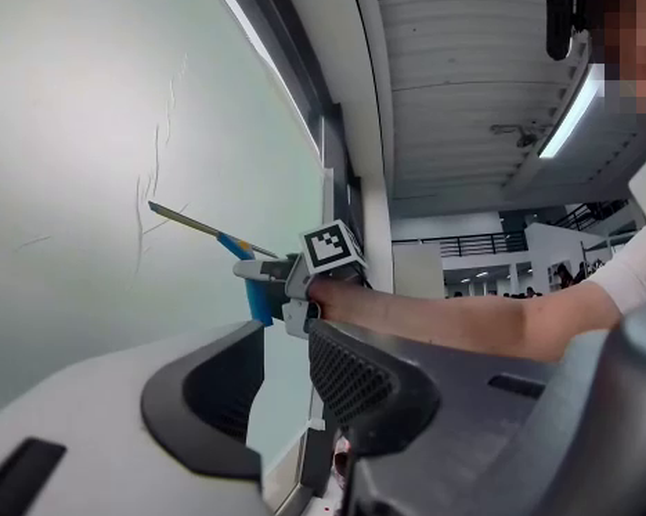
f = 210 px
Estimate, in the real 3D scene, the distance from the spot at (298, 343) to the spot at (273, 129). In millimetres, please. Straight line: 701 millimetres.
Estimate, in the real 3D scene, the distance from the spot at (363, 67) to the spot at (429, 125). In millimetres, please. Straight line: 1091 millimetres.
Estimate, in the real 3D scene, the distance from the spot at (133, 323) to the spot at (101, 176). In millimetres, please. Straight line: 180 millimetres.
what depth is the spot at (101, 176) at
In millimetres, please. 140 millimetres or so.
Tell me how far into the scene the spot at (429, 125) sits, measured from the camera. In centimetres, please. That's 168.2 centimetres.
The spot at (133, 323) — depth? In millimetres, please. Close to 192 millimetres.
